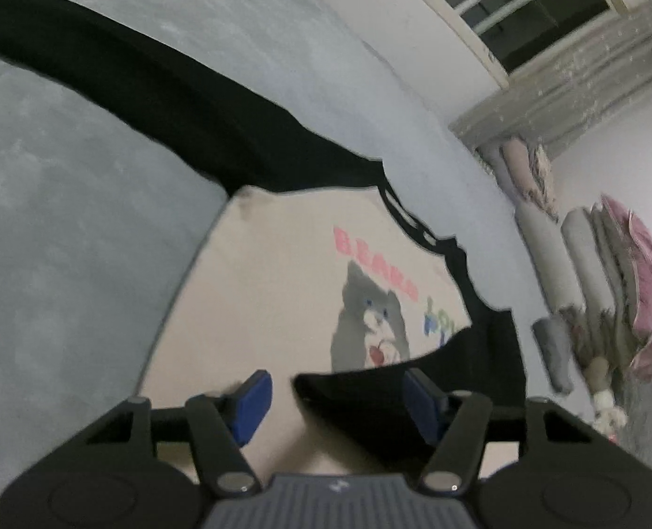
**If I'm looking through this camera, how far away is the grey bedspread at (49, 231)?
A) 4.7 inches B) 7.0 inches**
A

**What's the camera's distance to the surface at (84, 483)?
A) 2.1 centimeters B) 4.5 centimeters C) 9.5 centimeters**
B

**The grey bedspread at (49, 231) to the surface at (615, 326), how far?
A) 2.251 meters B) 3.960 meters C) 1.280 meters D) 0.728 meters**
C

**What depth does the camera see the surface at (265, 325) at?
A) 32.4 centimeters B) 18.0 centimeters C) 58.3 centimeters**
B

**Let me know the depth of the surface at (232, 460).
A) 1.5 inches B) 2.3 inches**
B

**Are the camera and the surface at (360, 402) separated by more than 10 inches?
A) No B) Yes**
A

